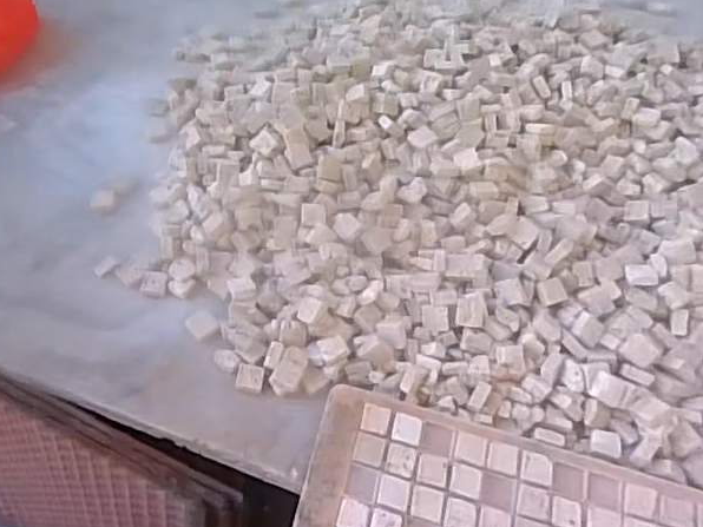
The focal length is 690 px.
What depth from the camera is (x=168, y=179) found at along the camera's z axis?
18.97 inches

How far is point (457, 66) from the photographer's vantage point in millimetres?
510

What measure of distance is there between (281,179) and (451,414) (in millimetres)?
181

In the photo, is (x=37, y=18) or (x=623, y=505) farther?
(x=37, y=18)

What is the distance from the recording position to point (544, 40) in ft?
1.75

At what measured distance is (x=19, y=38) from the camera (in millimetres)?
541

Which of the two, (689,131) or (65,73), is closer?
(689,131)

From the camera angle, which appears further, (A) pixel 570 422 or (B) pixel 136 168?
(B) pixel 136 168

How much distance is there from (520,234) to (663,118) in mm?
139

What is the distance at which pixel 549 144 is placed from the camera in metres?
0.48

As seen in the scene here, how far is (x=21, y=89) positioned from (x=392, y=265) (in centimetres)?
34.0

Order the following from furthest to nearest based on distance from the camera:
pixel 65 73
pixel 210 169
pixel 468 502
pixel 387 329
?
1. pixel 65 73
2. pixel 210 169
3. pixel 387 329
4. pixel 468 502

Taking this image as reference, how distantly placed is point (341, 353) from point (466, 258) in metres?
0.10

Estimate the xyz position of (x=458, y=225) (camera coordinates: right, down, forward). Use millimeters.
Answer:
(66, -25, 452)

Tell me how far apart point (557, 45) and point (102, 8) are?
0.40 m

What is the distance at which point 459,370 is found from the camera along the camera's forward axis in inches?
16.28

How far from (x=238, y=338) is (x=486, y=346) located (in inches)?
5.72

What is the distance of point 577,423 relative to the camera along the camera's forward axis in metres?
0.41

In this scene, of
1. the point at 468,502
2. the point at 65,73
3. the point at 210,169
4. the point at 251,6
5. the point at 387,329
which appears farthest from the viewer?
the point at 251,6

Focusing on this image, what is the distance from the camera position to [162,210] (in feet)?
1.53

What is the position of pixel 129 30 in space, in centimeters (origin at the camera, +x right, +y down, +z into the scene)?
(-20.0, -21.1, 58.8)

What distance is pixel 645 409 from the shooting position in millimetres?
405

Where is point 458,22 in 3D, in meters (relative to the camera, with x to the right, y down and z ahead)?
(0.086, -0.196, 0.564)
